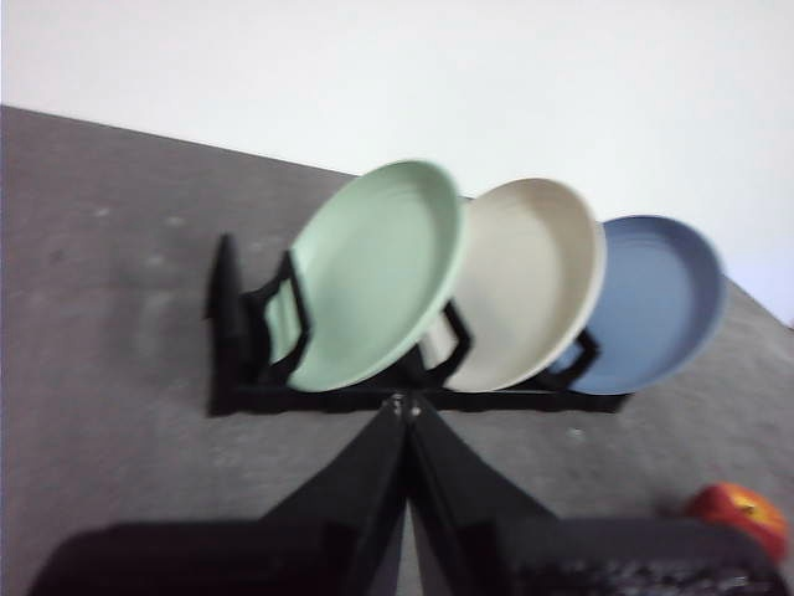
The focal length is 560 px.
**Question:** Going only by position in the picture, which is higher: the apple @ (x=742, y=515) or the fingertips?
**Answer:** The fingertips.

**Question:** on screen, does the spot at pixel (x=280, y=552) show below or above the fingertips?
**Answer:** Below.

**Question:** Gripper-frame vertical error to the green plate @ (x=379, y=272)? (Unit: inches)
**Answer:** 2.6 inches down.

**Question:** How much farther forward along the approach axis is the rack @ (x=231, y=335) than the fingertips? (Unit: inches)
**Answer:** ~8.6 inches.

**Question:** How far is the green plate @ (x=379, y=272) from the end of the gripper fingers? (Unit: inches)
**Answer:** ~12.6 inches.

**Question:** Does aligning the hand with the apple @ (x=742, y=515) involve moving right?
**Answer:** Yes.

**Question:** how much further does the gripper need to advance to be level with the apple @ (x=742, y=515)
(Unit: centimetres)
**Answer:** ~22.1 centimetres.

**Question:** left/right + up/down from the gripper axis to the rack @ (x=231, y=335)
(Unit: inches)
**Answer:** 4.5 inches left, then 3.1 inches down.

